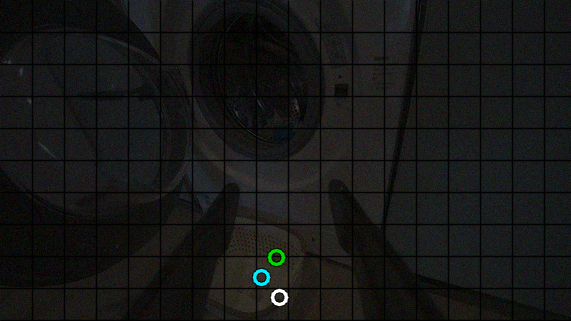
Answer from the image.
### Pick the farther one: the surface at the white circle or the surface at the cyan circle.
The surface at the cyan circle

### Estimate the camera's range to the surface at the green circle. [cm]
Roughly 60.0 cm

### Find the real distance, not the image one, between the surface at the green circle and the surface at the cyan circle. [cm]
Roughly 6.4 cm

